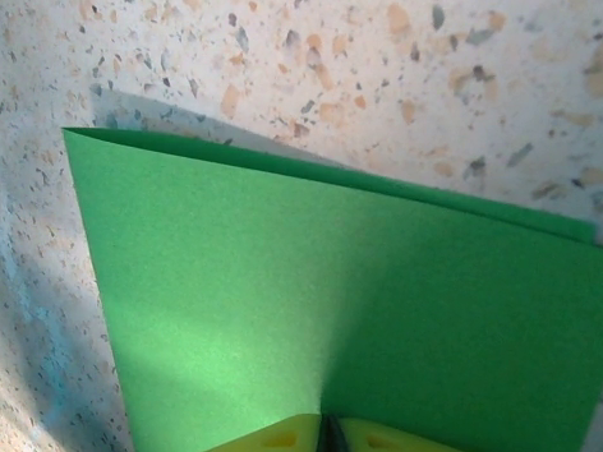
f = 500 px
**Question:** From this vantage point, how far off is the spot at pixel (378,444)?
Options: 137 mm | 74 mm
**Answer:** 74 mm

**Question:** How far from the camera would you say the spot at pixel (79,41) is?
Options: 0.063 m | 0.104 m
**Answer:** 0.104 m

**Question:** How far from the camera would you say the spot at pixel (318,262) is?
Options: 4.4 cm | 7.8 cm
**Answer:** 7.8 cm

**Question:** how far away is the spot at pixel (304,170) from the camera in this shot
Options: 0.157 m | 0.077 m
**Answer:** 0.077 m

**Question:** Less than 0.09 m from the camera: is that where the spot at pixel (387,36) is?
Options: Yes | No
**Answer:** Yes

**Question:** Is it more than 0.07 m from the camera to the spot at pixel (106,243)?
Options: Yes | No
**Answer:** Yes

